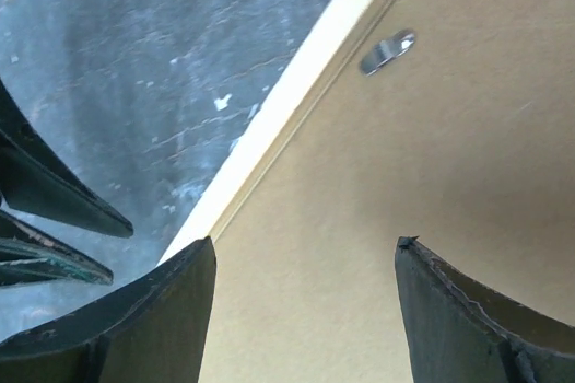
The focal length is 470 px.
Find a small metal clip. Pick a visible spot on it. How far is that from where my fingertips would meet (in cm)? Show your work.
Where the fingertips would meet: pixel (304, 248), depth ≈ 15.0 cm
Small metal clip: pixel (394, 46), depth ≈ 17.4 cm
Ahead = object depth − fingertip depth = 17.4 − 15.0 = 2.4 cm
Right of the fingertips ≈ 3.3 cm
Down from the fingertips ≈ -7.2 cm
Total distance = √(ahead² + right² + down²) = √(2.4² + 3.3² + (-7.2)²) = 8.3 cm
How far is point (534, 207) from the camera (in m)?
0.152
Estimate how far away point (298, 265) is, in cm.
20.7
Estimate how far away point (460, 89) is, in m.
0.163
